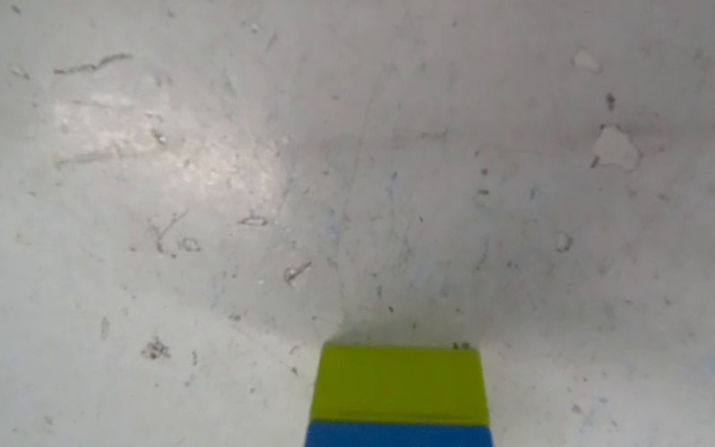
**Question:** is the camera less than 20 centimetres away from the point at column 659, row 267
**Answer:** yep

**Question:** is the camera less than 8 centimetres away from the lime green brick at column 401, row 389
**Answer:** nope

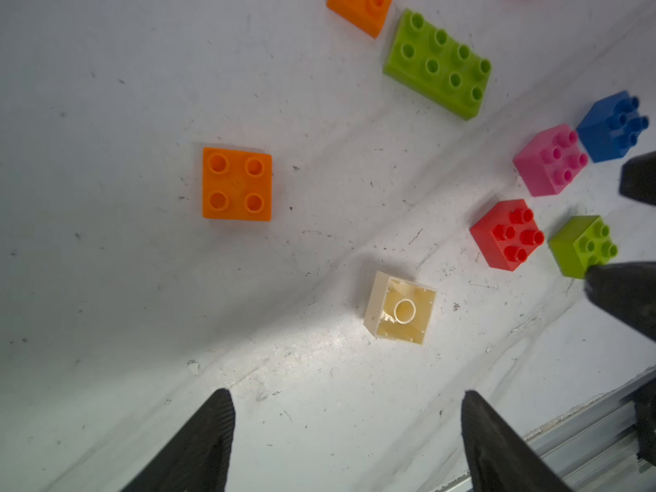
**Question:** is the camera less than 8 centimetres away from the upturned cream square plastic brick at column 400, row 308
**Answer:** nope

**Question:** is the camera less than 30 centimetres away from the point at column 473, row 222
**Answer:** yep

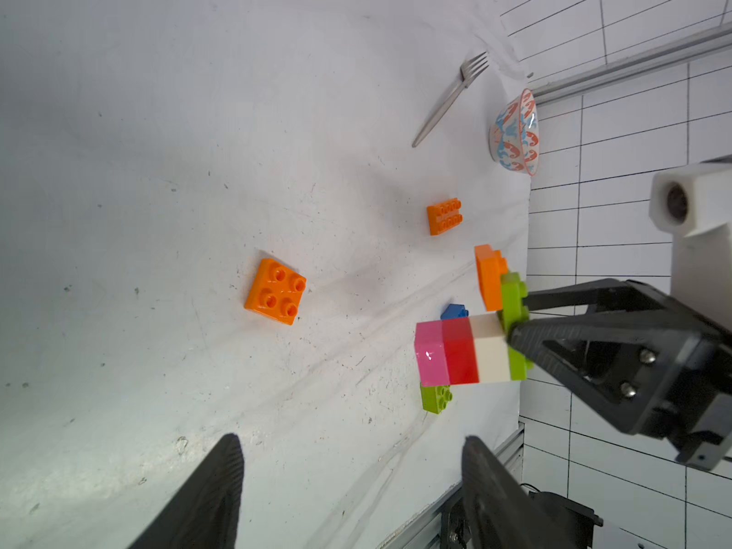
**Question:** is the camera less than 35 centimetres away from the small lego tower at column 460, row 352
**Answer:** yep

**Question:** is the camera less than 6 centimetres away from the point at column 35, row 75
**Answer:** nope

